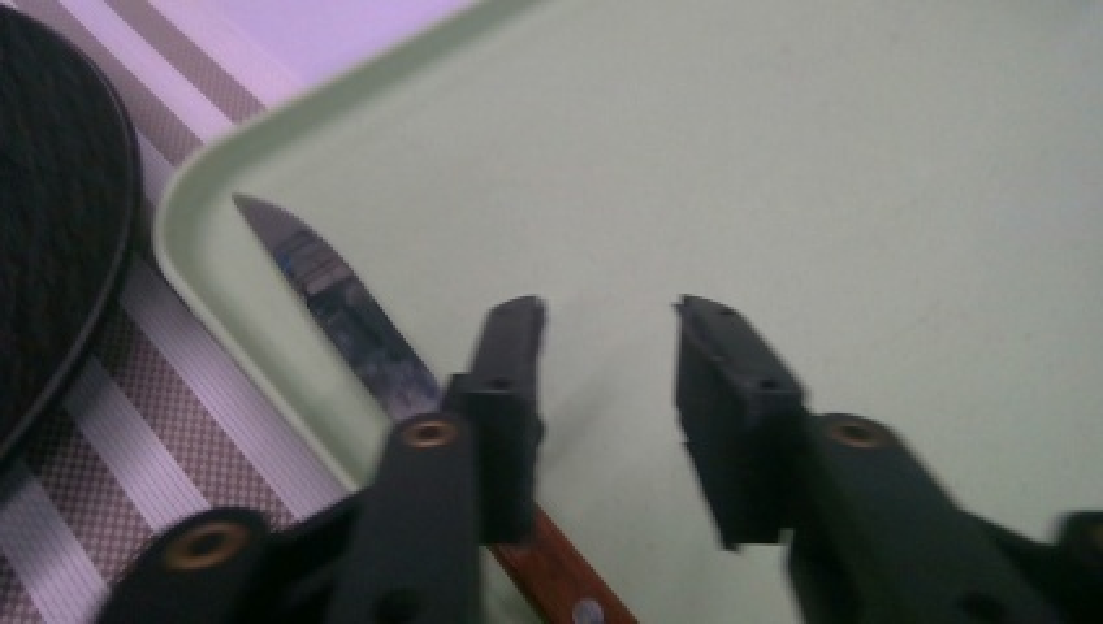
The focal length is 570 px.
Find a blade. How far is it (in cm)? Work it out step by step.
Position in the image: (388, 367)
Endpoints: (315, 317), (360, 282)
Apparent size = √((360 - 315)² + (317 - 282)²) = 57 px
Physical size ≈ 1.5 cm
Depth = focal length · physical size / apparent size = 570 · 1.5 / 57 = 15.0 cm
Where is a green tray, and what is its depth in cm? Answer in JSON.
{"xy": [818, 165], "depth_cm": 18.7}
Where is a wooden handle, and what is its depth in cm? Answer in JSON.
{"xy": [558, 581], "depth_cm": 11.5}
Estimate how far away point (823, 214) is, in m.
0.18
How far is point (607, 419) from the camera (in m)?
0.14
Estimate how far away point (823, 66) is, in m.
0.21
